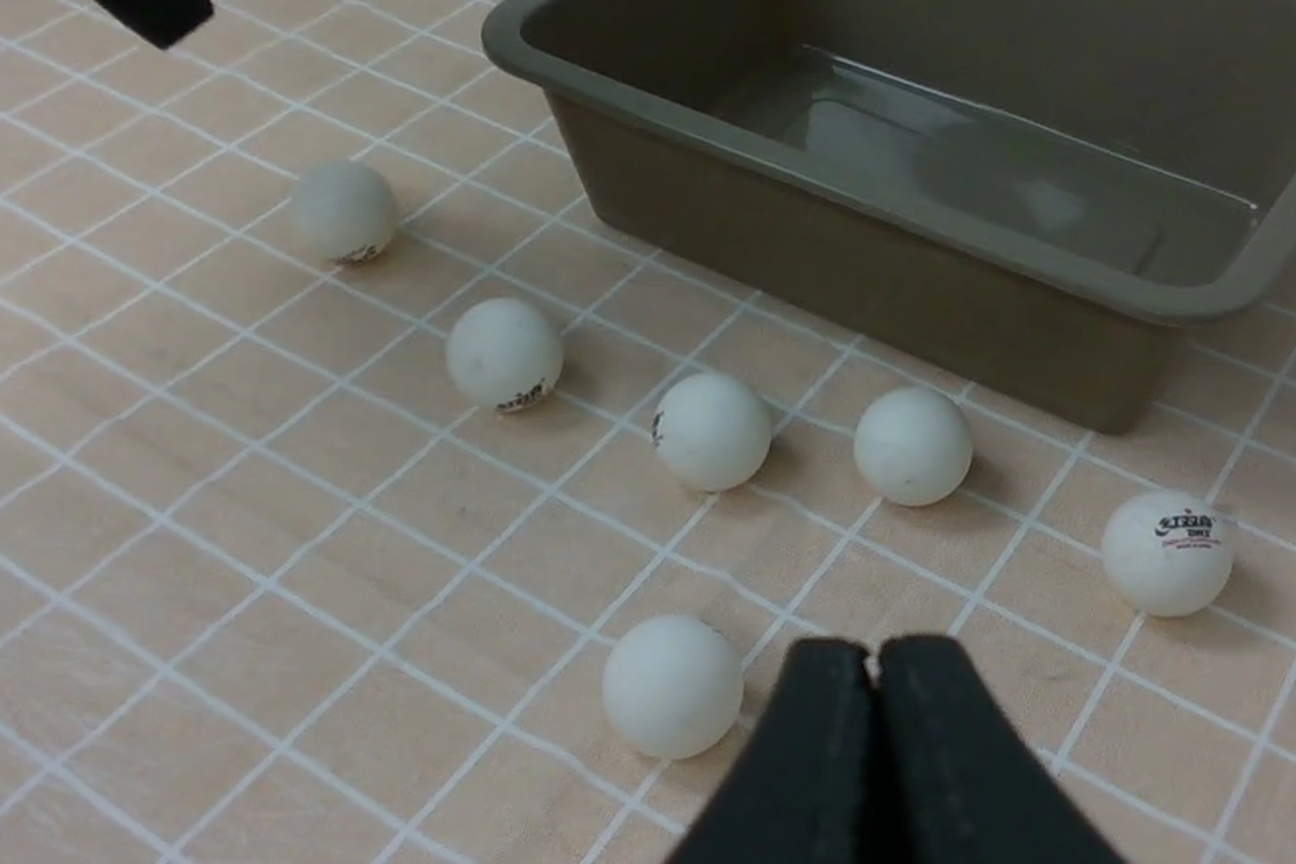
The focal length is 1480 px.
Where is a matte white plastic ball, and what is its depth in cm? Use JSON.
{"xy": [675, 668], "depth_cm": 41.4}
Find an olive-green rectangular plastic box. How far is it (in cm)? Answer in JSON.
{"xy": [981, 118], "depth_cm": 68.5}
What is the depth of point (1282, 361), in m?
0.571
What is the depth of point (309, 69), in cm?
69.2
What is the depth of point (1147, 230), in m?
0.626
